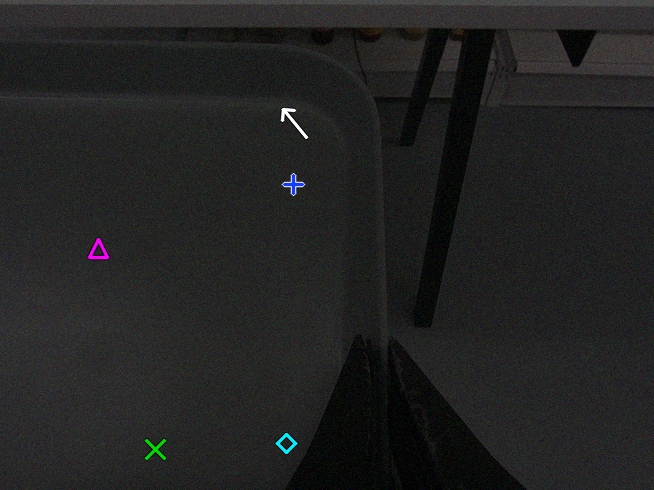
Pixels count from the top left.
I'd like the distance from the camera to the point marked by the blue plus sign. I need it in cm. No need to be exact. ~14 centimeters.
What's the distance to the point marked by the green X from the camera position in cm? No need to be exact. ~10 centimeters.
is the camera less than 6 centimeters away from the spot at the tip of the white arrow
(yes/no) No.
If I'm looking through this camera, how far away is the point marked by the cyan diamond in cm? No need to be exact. ~10 centimeters.
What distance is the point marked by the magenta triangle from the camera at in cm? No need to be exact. ~12 centimeters.
